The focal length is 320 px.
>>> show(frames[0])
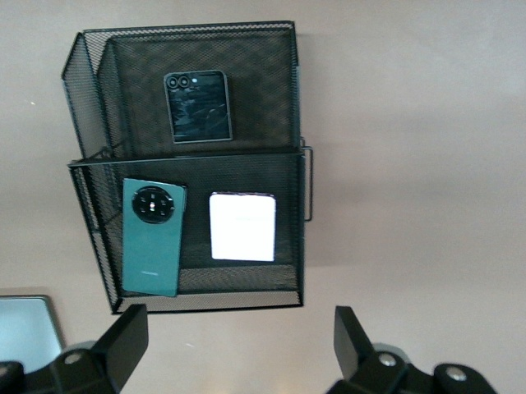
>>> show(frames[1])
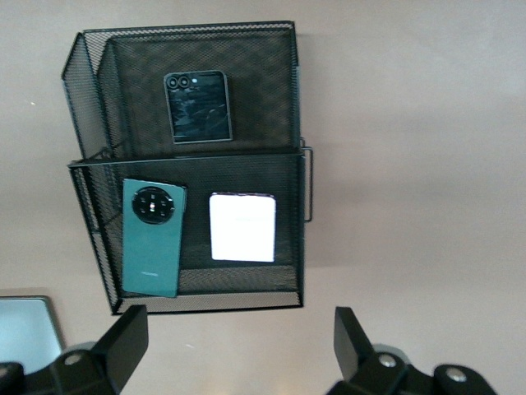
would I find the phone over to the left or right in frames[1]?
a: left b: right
a
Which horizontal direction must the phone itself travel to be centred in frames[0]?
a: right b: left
a
